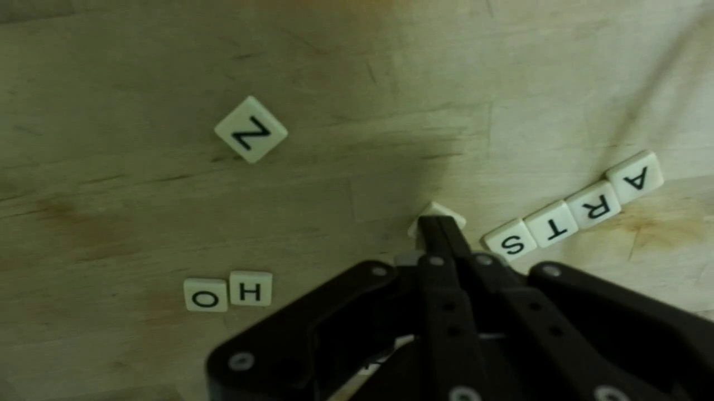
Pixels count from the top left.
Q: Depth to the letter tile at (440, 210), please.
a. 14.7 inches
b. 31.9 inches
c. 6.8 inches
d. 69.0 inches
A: c. 6.8 inches
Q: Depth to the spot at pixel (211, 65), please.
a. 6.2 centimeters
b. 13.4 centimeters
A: b. 13.4 centimeters
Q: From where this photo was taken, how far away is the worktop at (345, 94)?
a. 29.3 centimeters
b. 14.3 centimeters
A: b. 14.3 centimeters
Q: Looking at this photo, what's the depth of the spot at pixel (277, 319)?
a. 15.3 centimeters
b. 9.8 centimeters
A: b. 9.8 centimeters
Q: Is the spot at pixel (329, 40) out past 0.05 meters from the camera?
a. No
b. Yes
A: b. Yes
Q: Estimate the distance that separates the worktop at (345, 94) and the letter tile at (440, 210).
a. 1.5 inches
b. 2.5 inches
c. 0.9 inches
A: b. 2.5 inches
